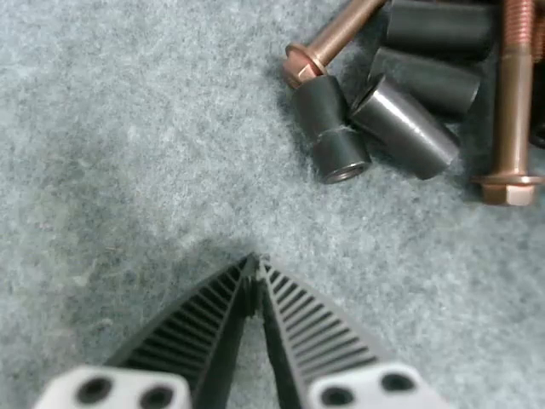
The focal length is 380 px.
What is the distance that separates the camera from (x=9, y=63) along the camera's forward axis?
179mm

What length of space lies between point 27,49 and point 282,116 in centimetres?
12.8

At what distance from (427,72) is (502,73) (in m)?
0.02

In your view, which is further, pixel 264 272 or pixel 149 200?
pixel 149 200

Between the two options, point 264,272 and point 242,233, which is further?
point 242,233

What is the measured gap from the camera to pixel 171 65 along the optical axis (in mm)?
159

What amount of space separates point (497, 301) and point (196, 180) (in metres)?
0.11

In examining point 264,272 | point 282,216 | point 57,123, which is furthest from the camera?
point 57,123

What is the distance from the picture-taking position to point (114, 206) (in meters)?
0.16

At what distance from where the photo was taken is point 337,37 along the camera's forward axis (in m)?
0.14

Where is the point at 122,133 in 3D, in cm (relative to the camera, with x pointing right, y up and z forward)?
(-6.3, 3.0, 16.0)

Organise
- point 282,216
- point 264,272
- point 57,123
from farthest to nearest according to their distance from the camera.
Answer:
point 57,123 > point 282,216 > point 264,272

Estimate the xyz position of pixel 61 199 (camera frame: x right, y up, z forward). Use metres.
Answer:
(-0.089, 0.002, 0.163)

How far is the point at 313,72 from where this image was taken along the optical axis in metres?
0.13

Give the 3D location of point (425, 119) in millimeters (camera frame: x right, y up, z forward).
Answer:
(47, 26, 119)

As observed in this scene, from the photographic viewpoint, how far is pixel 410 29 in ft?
0.42

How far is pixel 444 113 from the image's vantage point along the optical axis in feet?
0.41

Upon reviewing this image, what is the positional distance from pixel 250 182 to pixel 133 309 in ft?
0.22

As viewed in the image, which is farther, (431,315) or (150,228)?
(150,228)

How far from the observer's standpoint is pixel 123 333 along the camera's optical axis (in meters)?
0.15

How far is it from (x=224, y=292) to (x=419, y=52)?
0.336ft

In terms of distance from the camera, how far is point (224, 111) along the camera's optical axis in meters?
0.15
